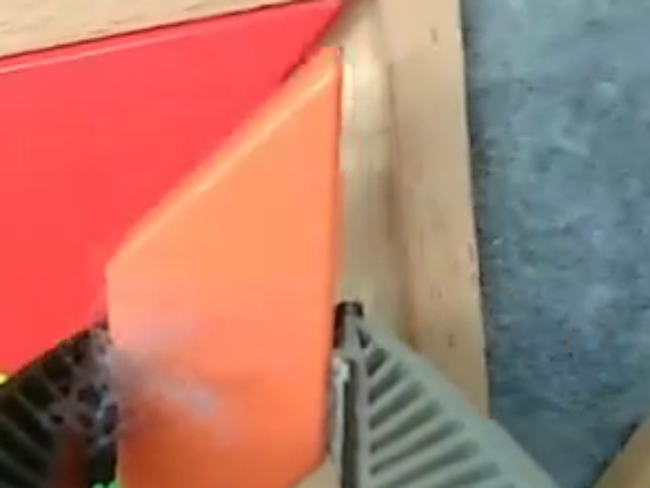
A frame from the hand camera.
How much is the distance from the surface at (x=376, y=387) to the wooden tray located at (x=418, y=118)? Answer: 4.0 cm
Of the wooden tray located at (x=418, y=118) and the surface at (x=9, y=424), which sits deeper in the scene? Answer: The wooden tray located at (x=418, y=118)
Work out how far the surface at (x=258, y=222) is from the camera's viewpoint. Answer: 11.9 cm
